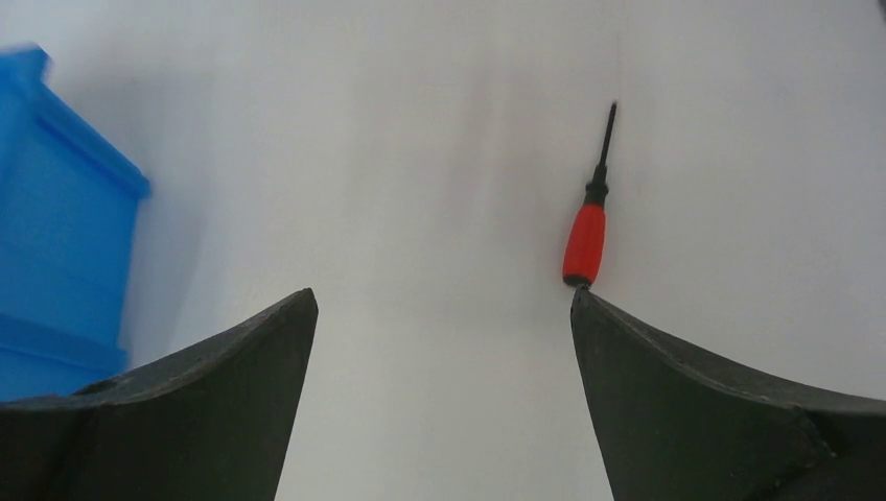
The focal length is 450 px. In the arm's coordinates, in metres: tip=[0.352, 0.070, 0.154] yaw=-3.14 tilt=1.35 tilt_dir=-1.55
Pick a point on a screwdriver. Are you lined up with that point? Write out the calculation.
Screwdriver: at (585, 238)
Going straight down, the gripper lands at: (463, 381)
Offset right in the image ~ 0.081 m
Offset up in the image ~ 0.084 m
Image right, in the arm's axes = (cos(yaw), sin(yaw)) = (cos(-3.14), sin(-3.14)) = (-1.000, -0.002)
Image up, in the arm's axes = (-sin(yaw), cos(yaw)) = (0.002, -1.000)
Move = offset right * image right + offset up * image up = 0.081 * (-1.000, -0.002) + 0.084 * (0.002, -1.000) = (-0.081, -0.084) m
New position = tip + move = (0.352, 0.070) + (-0.081, -0.084) = (0.271, -0.014) m
Length of the move = sqrt((-0.081)**2 + (-0.084)**2) = 0.117 m
Lined up (within 0.02 m)? 0.117 >= 0.02, so no
